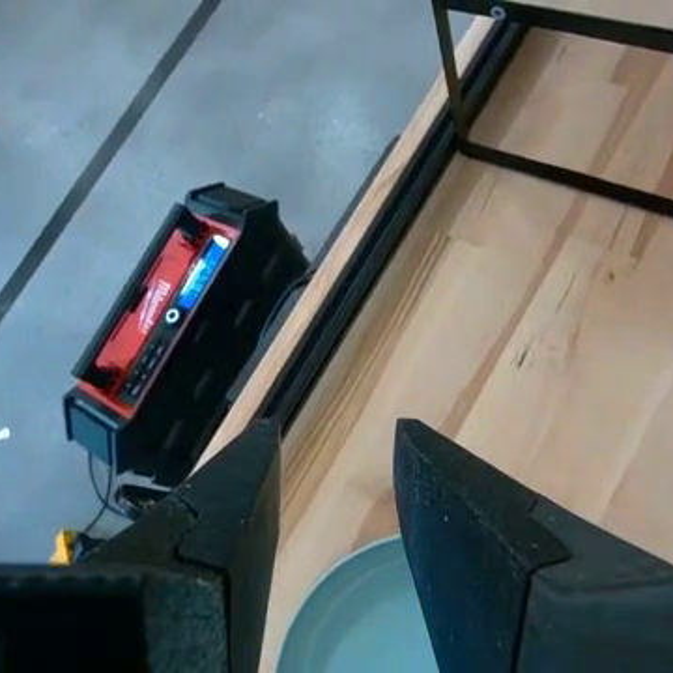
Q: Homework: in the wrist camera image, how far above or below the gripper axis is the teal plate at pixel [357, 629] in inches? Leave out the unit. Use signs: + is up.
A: -8.7
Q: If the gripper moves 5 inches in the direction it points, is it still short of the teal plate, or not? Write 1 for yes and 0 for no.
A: 1
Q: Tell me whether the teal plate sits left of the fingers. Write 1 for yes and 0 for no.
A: 0
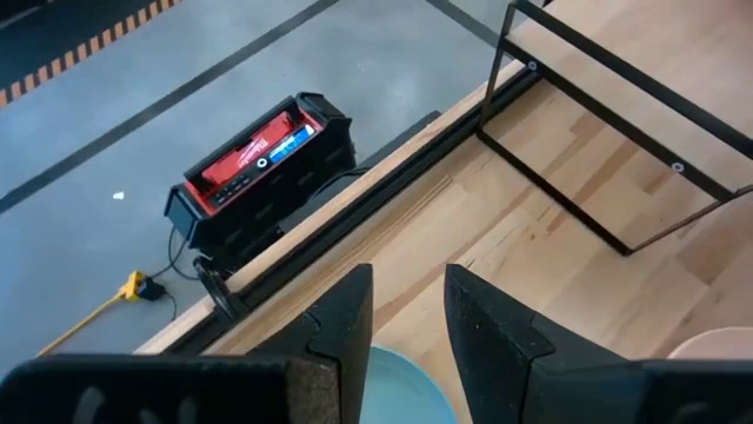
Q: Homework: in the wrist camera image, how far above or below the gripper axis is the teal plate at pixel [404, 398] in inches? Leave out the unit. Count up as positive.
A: -8.4
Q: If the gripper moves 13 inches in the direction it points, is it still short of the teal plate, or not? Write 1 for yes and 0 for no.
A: 0
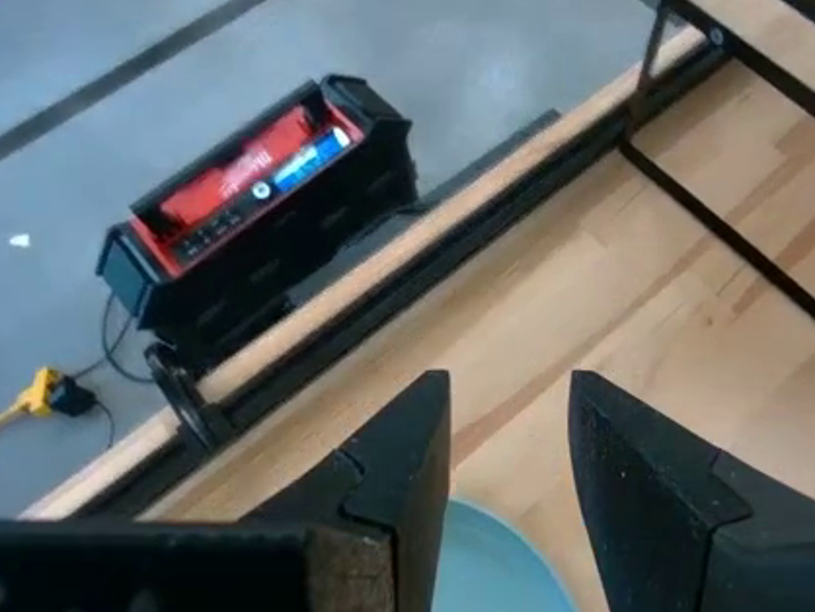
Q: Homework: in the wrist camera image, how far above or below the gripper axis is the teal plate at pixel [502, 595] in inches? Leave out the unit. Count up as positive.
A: -8.4
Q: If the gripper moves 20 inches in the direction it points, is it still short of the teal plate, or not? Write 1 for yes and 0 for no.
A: 0
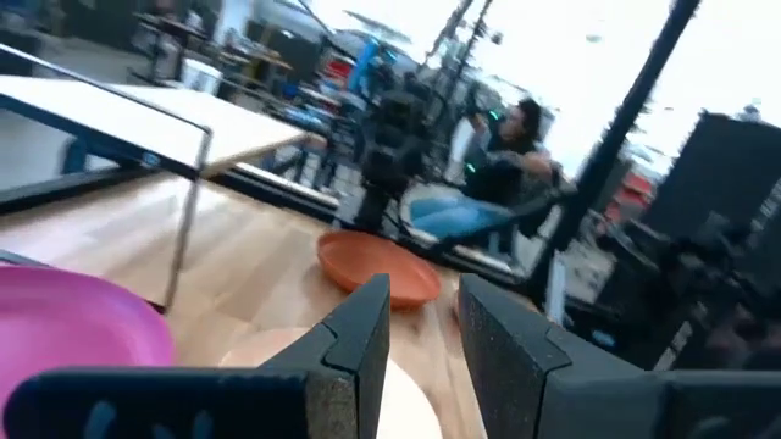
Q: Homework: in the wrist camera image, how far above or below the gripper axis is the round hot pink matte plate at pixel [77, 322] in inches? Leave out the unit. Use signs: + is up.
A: -5.0
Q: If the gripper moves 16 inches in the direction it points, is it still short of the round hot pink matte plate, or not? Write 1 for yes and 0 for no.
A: 0
